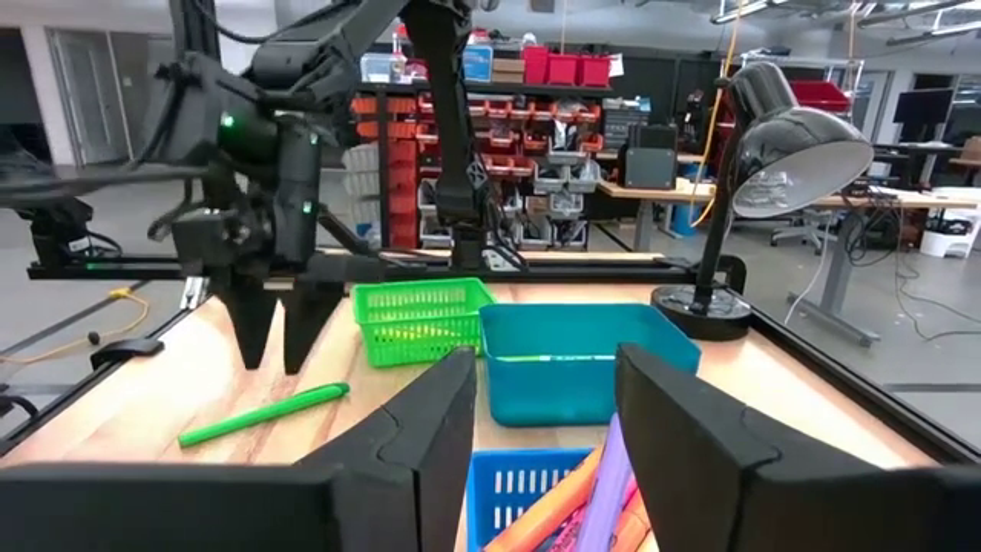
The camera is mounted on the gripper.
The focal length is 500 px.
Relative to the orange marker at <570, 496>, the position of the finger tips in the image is higher.
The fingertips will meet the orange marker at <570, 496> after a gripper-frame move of 3.3 centimeters right, 15.4 centimeters down and 11.9 centimeters forward.
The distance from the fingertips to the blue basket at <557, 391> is 30.8 centimeters.
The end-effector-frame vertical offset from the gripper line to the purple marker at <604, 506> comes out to 15.2 centimeters down.
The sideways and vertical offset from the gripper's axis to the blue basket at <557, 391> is 4.2 centimeters right and 17.4 centimeters down.
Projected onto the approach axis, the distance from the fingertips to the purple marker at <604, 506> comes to 10.9 centimeters.
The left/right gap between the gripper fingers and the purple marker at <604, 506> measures 4.9 centimeters right.
